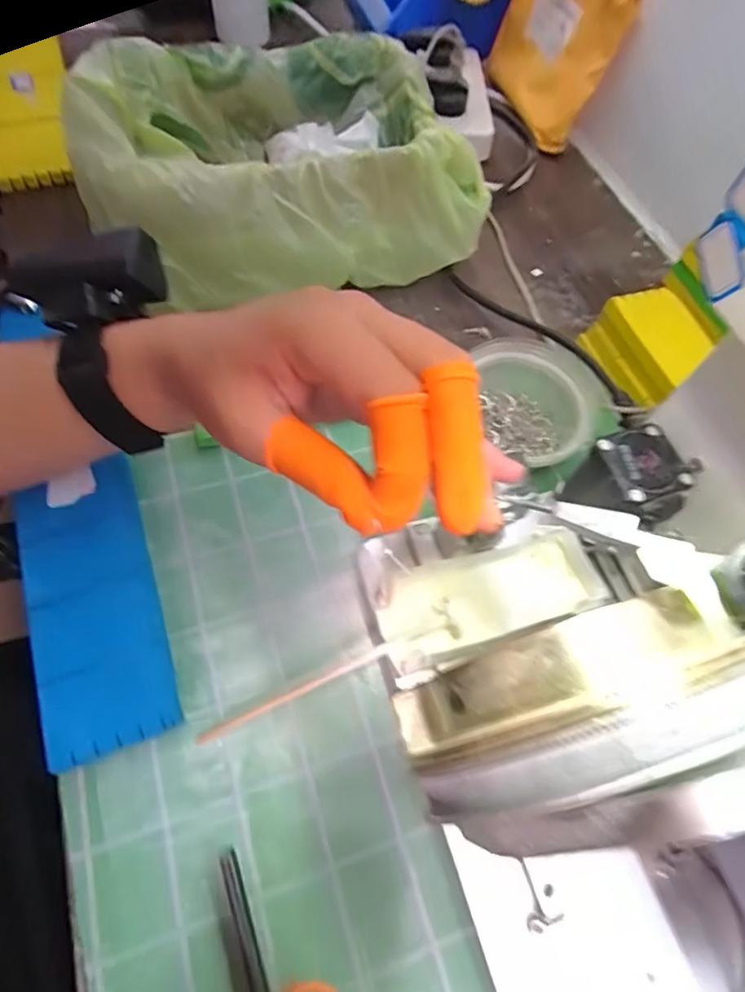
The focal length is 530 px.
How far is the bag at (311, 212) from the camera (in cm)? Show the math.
Endpoints: (74, 177), (481, 166)
Real size ≈ 33.0 cm
Size in the image = √((481 - 74)² + (177 - 166)²) = 407 px
Depth = focal length · real size / size in the image = 530 · 33.0 / 407 = 43.0 cm
